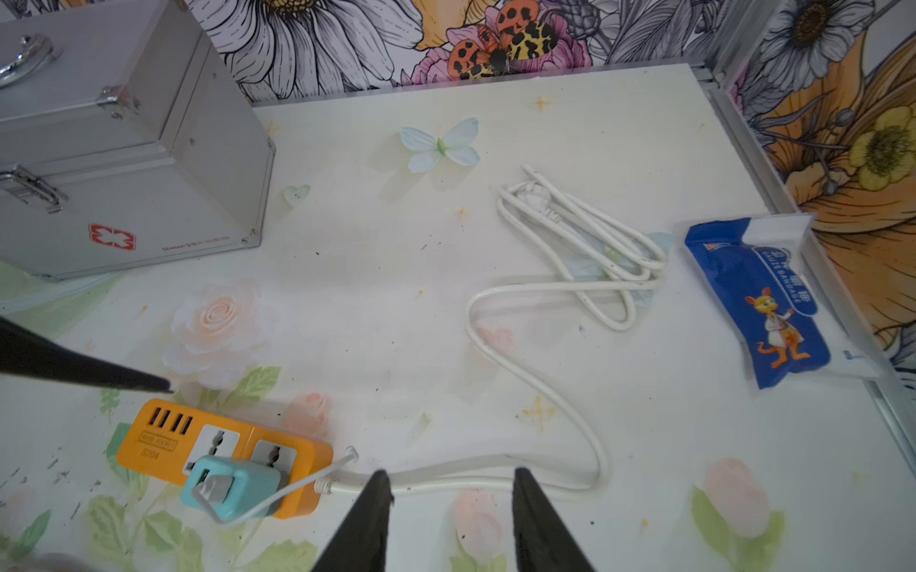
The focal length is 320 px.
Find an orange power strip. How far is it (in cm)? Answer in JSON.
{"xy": [176, 434], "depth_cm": 25.0}
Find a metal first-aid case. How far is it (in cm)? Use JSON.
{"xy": [138, 148], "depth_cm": 25.8}
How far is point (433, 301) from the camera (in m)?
0.317
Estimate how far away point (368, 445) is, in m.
0.264
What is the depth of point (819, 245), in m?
0.357
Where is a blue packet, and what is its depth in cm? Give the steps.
Location: (765, 294)
Edges: (745, 218), (771, 386)
Apparent size = √((771 - 745)² + (386 - 218)²) = 170 px
Real size ≈ 14.3 cm
Depth = focal length · real size / apparent size = 320 · 14.3 / 170 = 26.9 cm
